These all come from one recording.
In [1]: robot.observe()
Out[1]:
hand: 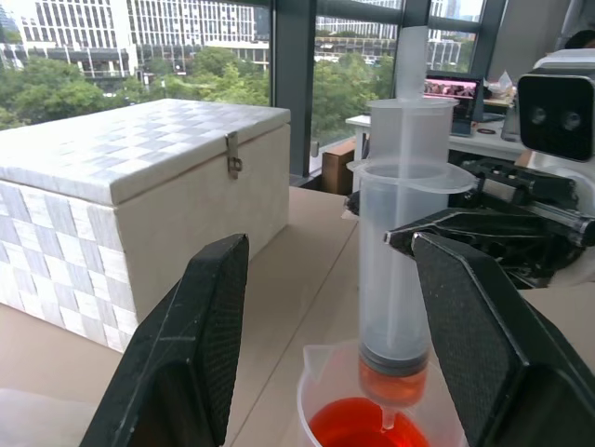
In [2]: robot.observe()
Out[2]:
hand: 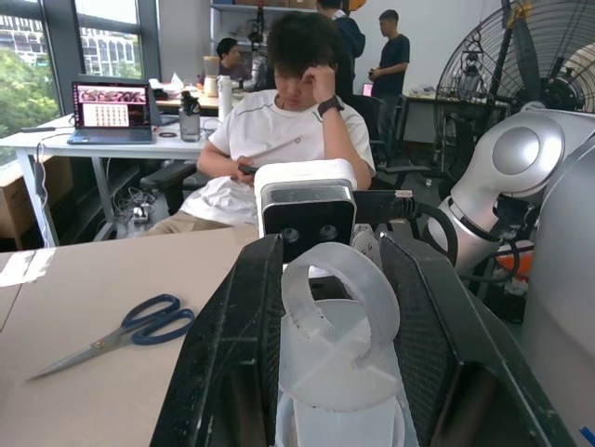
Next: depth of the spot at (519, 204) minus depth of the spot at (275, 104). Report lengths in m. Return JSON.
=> {"value_m": -0.852}
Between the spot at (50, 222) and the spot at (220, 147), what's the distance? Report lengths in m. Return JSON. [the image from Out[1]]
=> {"value_m": 0.164}
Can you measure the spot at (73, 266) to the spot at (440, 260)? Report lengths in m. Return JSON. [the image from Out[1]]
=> {"value_m": 0.312}
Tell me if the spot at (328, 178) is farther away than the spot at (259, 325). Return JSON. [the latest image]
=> {"value": true}
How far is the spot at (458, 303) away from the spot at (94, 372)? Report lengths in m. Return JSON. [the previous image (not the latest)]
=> {"value_m": 0.338}
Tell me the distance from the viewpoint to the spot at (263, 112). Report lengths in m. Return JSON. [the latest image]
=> {"value_m": 1.135}
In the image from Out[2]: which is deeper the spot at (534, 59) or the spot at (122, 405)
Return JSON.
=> {"value": "spot at (534, 59)"}
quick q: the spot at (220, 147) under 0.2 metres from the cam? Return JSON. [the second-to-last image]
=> {"value": false}
